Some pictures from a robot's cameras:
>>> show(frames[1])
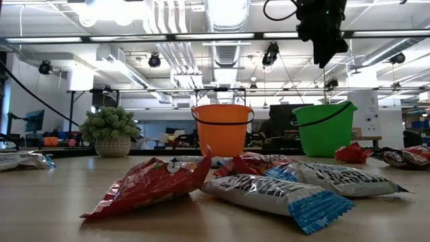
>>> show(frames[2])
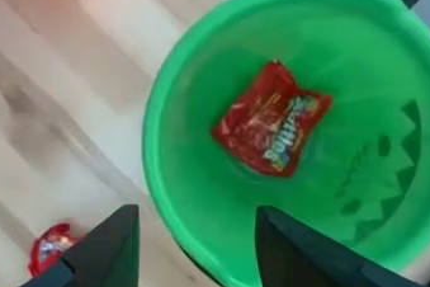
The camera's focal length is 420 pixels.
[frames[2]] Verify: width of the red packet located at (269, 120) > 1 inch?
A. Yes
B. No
A. Yes
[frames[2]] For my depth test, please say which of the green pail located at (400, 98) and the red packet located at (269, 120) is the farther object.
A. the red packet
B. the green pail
A. the red packet
